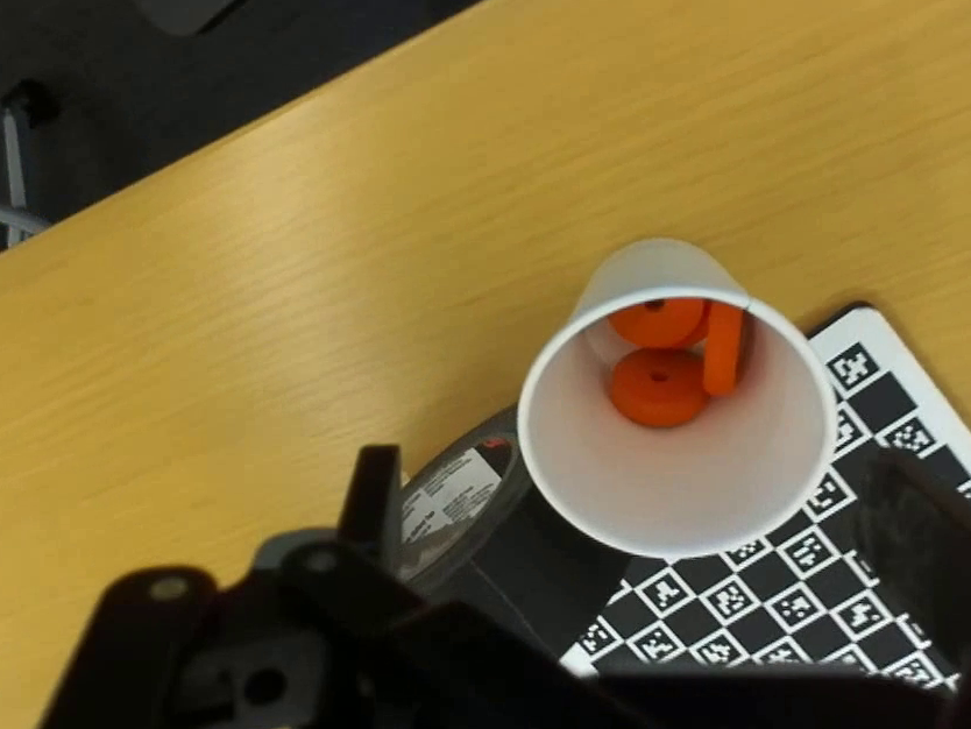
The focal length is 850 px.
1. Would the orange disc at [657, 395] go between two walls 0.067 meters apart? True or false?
true
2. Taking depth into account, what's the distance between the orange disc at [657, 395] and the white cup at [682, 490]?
about 0.044 meters
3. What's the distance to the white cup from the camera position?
about 0.287 meters
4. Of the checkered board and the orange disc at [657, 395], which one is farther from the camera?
the checkered board
